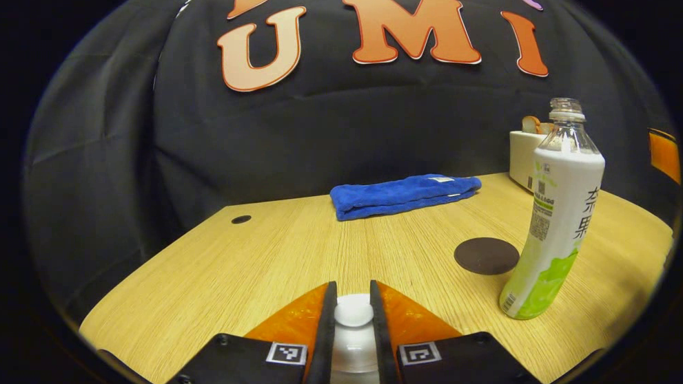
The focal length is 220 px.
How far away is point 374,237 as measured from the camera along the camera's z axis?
387mm

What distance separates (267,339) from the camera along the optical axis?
3.06 inches

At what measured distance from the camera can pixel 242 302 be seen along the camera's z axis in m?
0.241

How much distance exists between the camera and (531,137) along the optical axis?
34.7 centimetres

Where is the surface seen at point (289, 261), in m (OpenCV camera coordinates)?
(-0.087, 0.132, 0.345)

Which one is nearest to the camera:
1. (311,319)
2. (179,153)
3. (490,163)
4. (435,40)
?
(311,319)

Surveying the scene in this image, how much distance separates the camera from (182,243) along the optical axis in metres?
0.438

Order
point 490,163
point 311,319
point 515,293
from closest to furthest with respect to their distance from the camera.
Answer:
point 311,319 → point 515,293 → point 490,163

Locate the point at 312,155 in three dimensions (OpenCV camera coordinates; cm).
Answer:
(-8.4, -12.0, 62.3)

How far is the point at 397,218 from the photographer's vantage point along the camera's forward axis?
1.487 ft

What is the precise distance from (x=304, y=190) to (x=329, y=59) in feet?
1.476

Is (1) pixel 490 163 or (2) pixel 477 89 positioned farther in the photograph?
(1) pixel 490 163

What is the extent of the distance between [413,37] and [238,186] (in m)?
0.752

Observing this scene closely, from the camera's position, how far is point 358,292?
9.72 inches

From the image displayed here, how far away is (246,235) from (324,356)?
1.512 feet

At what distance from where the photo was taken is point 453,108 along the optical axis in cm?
51.8

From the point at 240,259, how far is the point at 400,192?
39.4 centimetres

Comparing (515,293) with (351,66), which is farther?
(351,66)

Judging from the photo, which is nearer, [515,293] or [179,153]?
[515,293]

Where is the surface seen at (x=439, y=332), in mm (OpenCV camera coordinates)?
(46, 77, 78)

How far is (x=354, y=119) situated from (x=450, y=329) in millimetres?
577

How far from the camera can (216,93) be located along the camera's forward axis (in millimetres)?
572

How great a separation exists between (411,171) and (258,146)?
46.4 centimetres
